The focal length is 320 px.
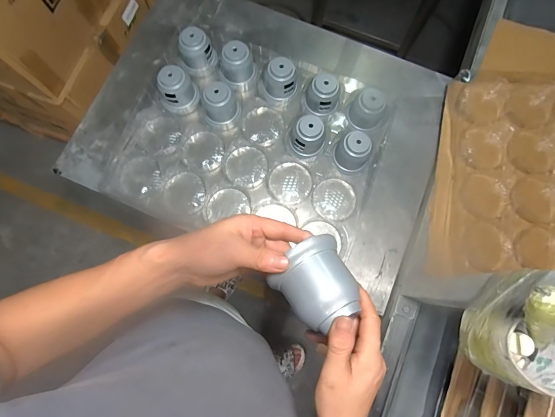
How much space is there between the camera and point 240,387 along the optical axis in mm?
355

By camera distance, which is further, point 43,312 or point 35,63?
point 35,63

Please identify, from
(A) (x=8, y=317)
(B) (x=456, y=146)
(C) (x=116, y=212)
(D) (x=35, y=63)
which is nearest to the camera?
(A) (x=8, y=317)

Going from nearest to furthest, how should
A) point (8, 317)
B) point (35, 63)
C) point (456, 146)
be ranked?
point (8, 317) → point (456, 146) → point (35, 63)

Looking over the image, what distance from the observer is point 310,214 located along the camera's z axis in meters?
0.721

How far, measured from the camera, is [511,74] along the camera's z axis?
0.752 metres

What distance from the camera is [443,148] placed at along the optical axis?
0.732 metres

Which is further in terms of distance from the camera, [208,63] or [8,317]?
[208,63]

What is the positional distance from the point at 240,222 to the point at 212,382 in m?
0.172

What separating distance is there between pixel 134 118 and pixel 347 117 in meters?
0.498

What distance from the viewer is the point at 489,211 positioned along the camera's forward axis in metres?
0.678

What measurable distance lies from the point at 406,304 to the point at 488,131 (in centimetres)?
43.5

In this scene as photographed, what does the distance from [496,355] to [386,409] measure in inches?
15.46

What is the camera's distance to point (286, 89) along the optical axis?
756mm

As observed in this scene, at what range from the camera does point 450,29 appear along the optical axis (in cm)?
194.0

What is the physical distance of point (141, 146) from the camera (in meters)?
0.765

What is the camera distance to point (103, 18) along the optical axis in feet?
3.483

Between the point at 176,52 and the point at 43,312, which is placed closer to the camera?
the point at 43,312

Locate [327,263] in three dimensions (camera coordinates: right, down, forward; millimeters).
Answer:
(53, 58, 342)

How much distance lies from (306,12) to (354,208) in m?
1.567

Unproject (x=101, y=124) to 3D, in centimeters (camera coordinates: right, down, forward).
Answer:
(-43.9, -20.8, 80.5)

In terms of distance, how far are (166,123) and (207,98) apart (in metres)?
0.146

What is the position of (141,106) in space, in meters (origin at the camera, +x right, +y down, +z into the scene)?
(-0.316, -0.237, 0.752)
